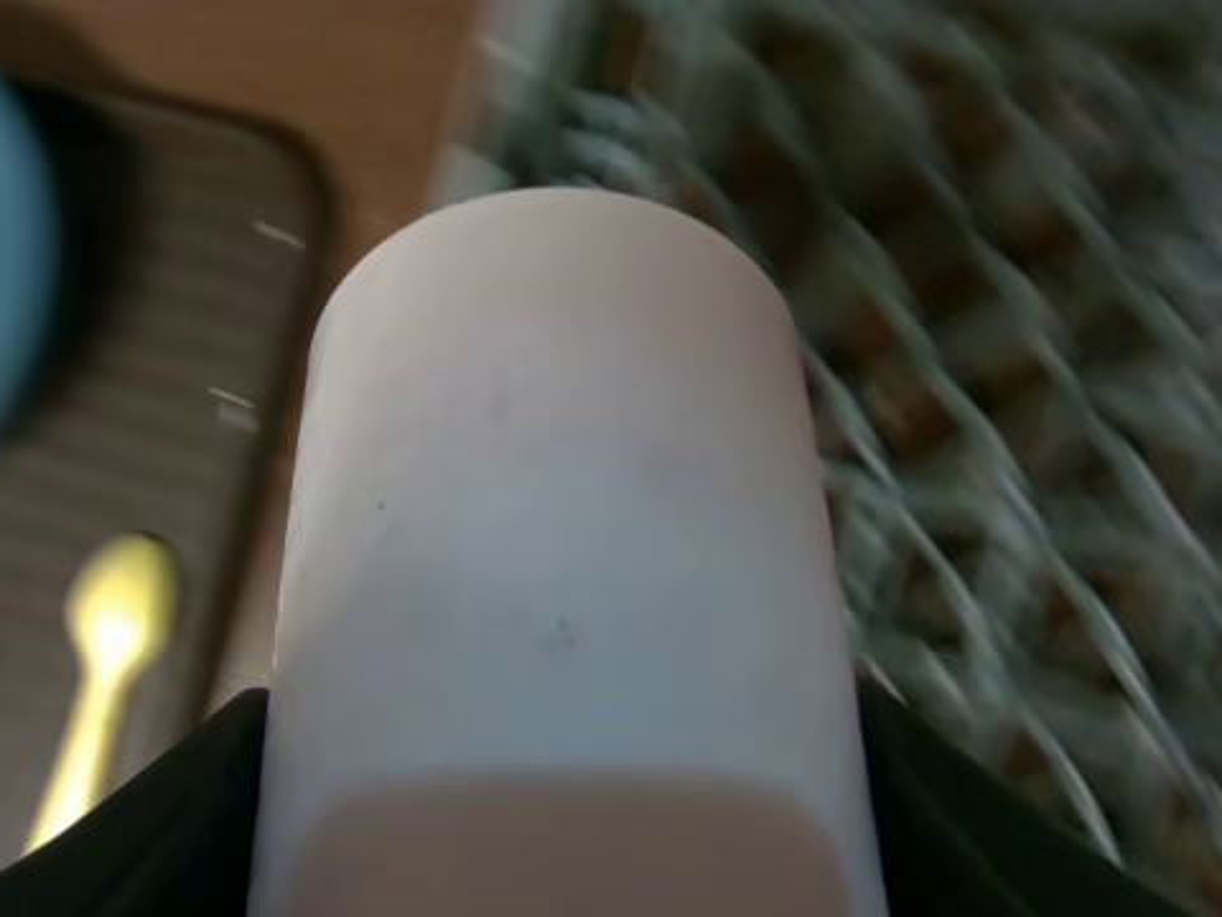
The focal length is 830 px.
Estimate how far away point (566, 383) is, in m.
0.09
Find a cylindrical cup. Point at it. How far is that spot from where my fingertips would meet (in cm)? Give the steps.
Where the fingertips would meet: at (540, 758), depth ≈ 9.5 cm
Cylindrical cup: at (563, 513), depth ≈ 8.0 cm
Ahead = object depth − fingertip depth = 8.0 − 9.5 = -1.5 cm
Right of the fingertips ≈ 0.2 cm
Down from the fingertips ≈ -2.9 cm
Straight-line distance = √(ahead² + right² + down²) = √((-1.5)² + 0.2² + (-2.9)²) = 3.3 cm
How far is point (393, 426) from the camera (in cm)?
8.9
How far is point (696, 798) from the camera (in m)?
0.07
